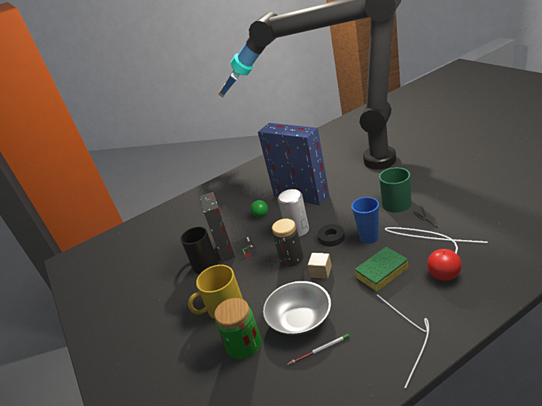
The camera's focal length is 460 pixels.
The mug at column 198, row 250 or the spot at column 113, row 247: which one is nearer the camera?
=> the mug at column 198, row 250
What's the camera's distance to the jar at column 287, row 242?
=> 1129 mm
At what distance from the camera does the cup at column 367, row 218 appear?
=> 1133 mm
